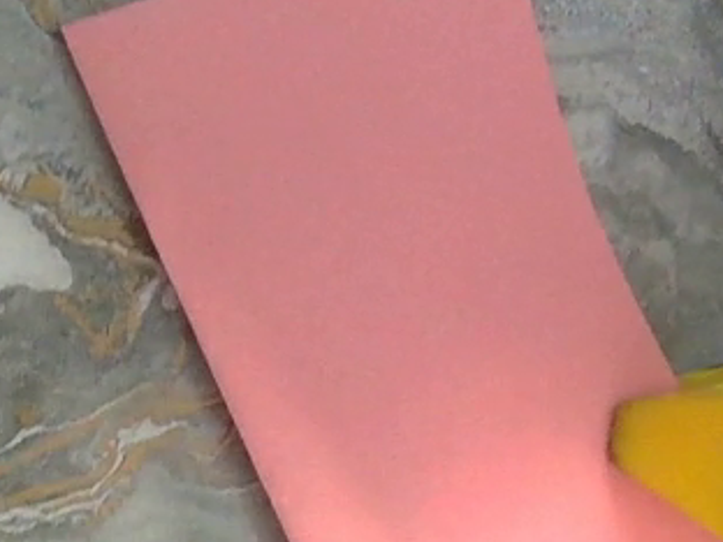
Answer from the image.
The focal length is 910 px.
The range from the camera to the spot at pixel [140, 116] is 14.4 cm.
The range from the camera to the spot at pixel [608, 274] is 21.3 cm.
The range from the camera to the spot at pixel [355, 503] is 17.3 cm.
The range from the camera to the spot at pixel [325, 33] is 16.4 cm.
